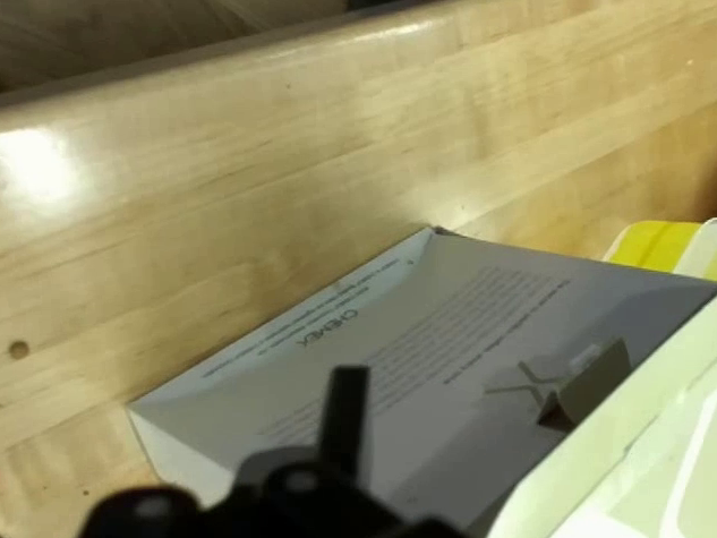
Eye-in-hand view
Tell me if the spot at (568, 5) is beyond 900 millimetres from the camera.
Nope.
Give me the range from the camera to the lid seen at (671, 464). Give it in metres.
The depth is 0.229 metres.
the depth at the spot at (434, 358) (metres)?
About 0.285 metres.
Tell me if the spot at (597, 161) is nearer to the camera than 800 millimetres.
Yep.
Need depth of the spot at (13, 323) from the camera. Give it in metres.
I'd estimate 0.274 metres.
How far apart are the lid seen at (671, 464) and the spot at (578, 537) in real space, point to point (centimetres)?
approx 4.7 centimetres
